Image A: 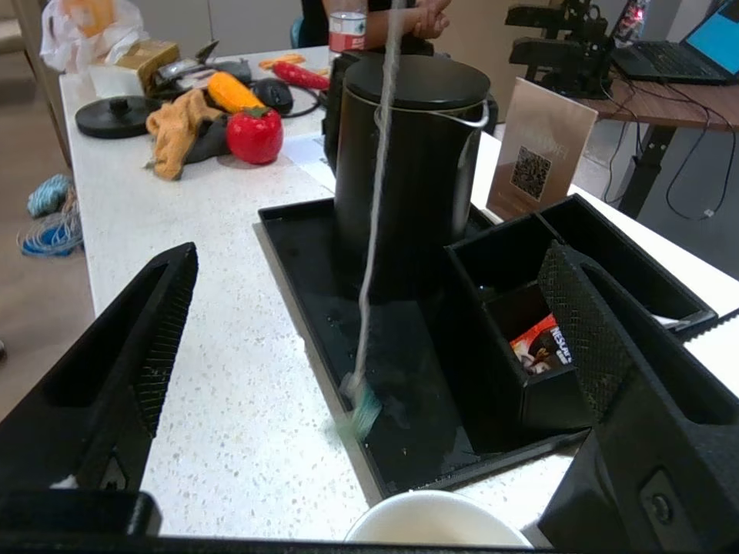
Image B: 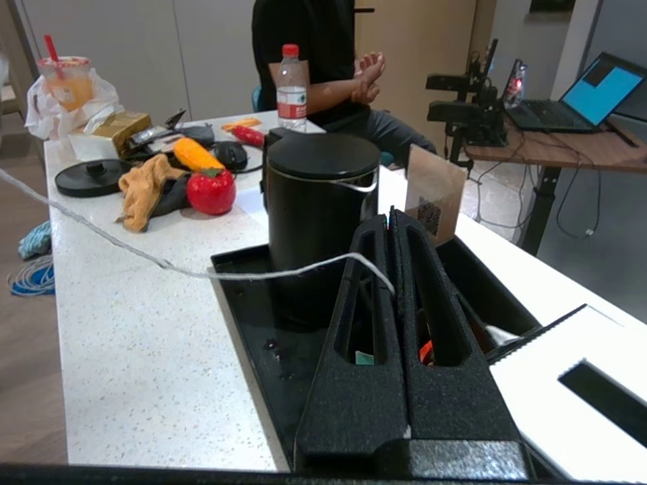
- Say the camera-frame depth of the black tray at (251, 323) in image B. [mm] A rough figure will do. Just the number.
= 506
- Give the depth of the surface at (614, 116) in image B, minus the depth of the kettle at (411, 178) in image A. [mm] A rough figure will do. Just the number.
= 924
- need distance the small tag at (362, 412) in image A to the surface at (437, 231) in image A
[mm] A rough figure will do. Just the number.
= 169
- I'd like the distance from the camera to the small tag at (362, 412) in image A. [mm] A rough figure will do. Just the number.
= 366
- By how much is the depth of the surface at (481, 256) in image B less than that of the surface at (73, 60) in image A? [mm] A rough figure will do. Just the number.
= 225
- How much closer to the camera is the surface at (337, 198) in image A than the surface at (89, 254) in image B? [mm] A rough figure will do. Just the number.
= 199
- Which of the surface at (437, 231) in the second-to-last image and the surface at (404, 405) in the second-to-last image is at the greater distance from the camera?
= surface at (437, 231) in the second-to-last image
